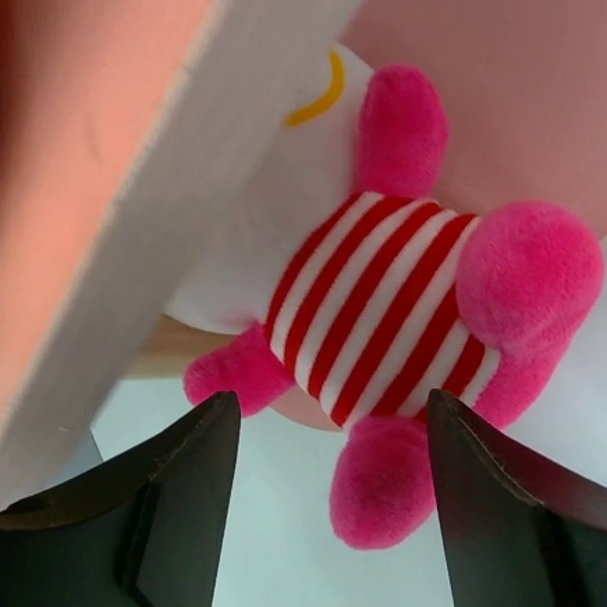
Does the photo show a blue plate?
no
